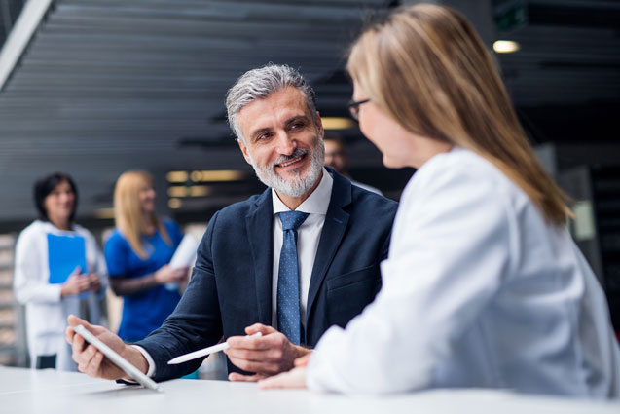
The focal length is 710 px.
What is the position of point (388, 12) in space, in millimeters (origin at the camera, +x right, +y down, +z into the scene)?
(156, -386, 1402)

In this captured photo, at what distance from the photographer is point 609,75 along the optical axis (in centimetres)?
873

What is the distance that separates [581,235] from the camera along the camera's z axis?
8.95 m

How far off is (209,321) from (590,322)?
1.22 m

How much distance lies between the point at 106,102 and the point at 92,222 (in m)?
12.8

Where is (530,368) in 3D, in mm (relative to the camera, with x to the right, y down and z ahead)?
(365, 267, 1170)

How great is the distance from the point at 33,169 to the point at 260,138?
11.0m

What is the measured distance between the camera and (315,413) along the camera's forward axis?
1073mm

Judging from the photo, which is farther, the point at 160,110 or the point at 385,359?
the point at 160,110

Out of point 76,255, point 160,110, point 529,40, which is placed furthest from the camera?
point 160,110

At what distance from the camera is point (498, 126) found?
1.27 meters

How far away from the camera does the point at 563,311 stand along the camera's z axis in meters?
1.17

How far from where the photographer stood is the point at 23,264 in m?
4.02

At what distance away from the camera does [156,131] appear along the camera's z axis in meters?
9.91

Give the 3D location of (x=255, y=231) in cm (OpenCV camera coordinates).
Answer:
(-16, 7, 212)

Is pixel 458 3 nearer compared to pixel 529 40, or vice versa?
pixel 458 3

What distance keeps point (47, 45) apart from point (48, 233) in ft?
8.38

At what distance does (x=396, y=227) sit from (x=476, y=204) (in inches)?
7.4

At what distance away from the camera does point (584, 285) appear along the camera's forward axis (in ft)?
4.04

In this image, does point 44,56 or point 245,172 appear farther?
point 245,172

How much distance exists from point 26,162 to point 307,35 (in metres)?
6.85

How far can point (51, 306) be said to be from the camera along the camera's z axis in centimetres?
392

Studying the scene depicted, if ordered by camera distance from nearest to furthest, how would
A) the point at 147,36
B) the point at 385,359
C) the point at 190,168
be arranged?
1. the point at 385,359
2. the point at 147,36
3. the point at 190,168
